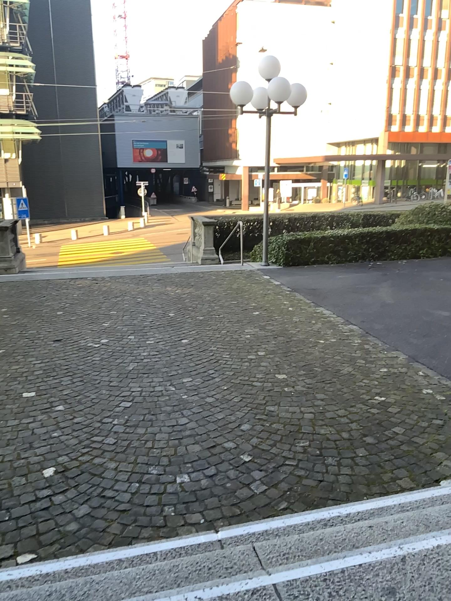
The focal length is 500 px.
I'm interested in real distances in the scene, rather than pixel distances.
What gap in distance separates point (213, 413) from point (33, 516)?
168 centimetres

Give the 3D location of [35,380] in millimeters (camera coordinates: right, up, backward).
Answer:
(-1801, -823, -4754)

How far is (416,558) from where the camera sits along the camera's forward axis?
2.01 metres

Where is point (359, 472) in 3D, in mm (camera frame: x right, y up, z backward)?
(906, -1196, -3357)

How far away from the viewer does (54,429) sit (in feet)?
12.6

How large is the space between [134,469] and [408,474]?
1.83 metres

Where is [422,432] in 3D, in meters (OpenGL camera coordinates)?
(1.52, -1.06, -3.83)

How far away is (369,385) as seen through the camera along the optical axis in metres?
4.71

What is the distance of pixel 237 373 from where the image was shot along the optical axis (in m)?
4.99

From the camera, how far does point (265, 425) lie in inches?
157

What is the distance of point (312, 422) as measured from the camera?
402 centimetres

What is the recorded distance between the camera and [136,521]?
2.86 metres

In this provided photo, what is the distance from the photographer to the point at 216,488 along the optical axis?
10.5 feet

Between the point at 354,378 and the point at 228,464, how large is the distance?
1.94 m

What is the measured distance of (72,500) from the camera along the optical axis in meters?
3.03
